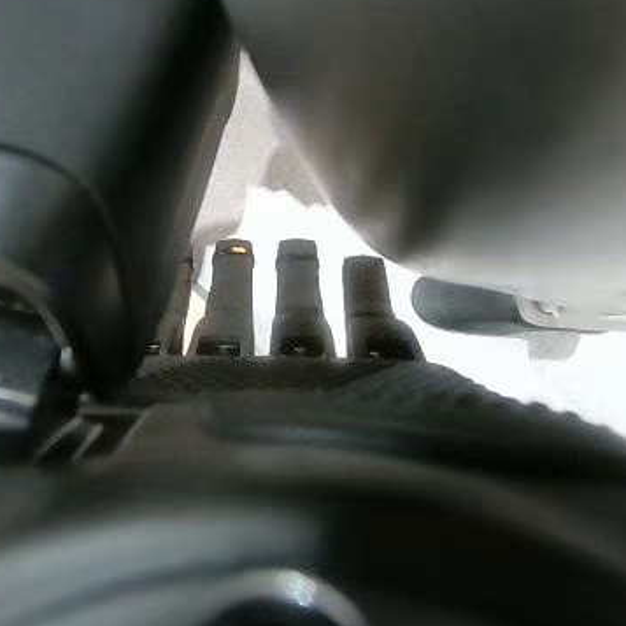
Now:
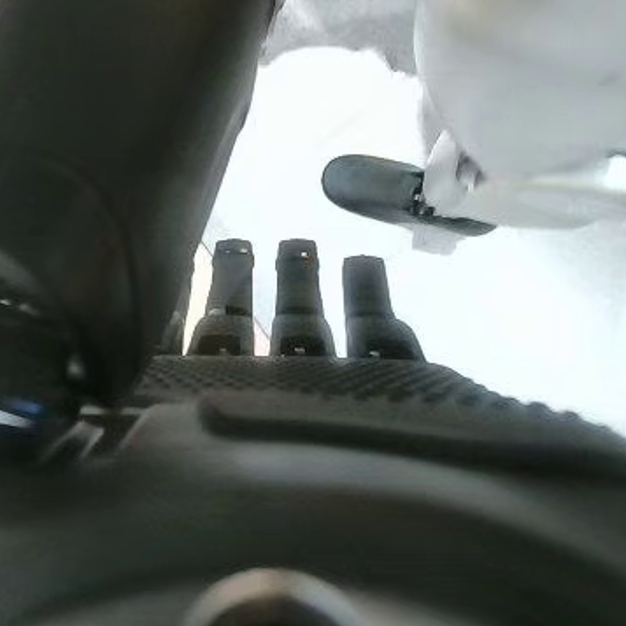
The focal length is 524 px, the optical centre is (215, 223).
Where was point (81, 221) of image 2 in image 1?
on the gripper
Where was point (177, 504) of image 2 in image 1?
on the gripper
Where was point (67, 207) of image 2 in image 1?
on the gripper
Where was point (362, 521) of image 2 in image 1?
on the gripper
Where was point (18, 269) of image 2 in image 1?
on the gripper
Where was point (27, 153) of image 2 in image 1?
on the gripper
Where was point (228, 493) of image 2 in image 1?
on the gripper
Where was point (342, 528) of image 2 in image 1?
on the gripper
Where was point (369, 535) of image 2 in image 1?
on the gripper
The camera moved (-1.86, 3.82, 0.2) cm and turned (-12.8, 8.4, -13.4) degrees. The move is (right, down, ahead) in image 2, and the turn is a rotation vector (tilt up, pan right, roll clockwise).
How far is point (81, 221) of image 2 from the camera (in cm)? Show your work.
Match in image 1: it moves with the camera, so can't triangulate
Estimated depth ≈ 5.1 cm
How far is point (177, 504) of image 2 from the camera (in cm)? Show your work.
Match in image 1: it moves with the camera, so can't triangulate
Estimated depth ≈ 4.7 cm
